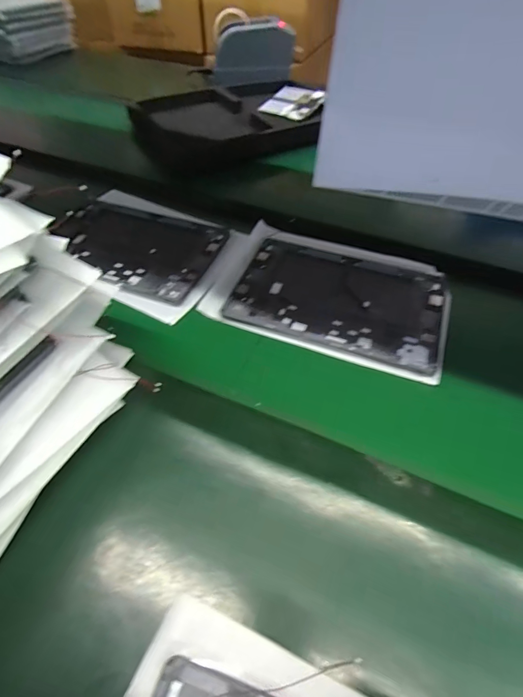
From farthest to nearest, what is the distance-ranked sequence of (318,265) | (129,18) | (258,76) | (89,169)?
(129,18) → (258,76) → (89,169) → (318,265)

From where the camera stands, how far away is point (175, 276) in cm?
50.7

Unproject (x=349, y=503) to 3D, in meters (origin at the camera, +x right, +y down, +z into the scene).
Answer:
(0.074, 0.132, 0.319)

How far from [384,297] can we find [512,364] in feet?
0.985

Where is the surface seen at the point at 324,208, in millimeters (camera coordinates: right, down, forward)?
(172, -379, 1020)

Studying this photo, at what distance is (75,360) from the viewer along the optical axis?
0.324 meters

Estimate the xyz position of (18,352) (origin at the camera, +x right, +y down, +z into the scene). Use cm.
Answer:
(-17.4, 0.3, 27.0)

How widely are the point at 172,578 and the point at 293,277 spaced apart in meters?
0.368

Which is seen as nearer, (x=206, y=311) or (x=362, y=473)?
(x=362, y=473)

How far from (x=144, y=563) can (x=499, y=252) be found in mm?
1071

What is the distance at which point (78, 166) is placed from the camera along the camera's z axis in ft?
2.202

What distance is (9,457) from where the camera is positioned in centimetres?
28.4

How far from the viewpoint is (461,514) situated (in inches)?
12.36

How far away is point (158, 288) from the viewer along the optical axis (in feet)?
1.606

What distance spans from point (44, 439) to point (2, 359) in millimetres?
79

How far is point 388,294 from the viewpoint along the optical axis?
489 millimetres

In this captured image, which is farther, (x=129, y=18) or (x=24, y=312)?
(x=129, y=18)

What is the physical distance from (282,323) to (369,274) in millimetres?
151

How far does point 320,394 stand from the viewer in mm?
515

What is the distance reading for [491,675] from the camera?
254 mm

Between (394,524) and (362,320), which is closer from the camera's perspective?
(394,524)

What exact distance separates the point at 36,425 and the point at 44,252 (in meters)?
0.135

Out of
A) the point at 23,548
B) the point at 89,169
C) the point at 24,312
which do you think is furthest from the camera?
the point at 89,169
